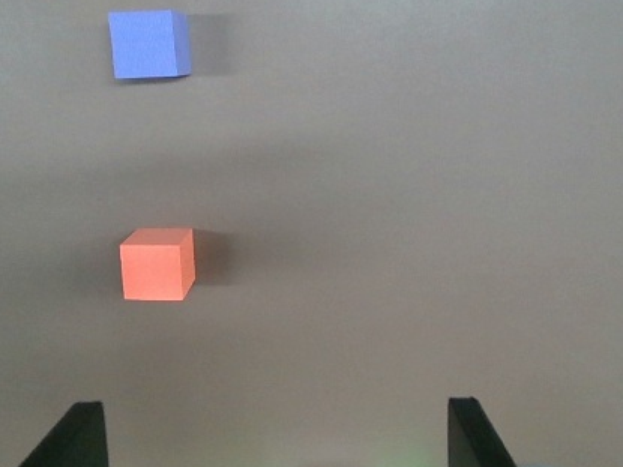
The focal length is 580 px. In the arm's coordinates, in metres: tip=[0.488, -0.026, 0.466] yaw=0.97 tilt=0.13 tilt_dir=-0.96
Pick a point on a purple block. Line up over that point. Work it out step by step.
Purple block: at (147, 45)
Spot straight below the gripper: (320, 150)
Gap right in the picture: about -0.157 m
Gap up in the picture: about 0.109 m
Picture right, in the arm's axes = (cos(yaw), sin(yaw)) = (cos(0.97), sin(0.97)) = (0.565, 0.825)
Picture up, in the arm's axes = (-sin(yaw), cos(yaw)) = (-0.825, 0.565)
Move = gap right * picture right + gap up * picture up = -0.157 * (0.565, 0.825) + 0.109 * (-0.825, 0.565) = (-0.179, -0.068) m
Target = tip + move = (0.488, -0.026) + (-0.179, -0.068) = (0.309, -0.094) m
Length of the move = sqrt((-0.179)^2 + (-0.068)^2) = 0.191 m
Lined up before the move (within 0.02 m)? 0.191 >= 0.02, so no
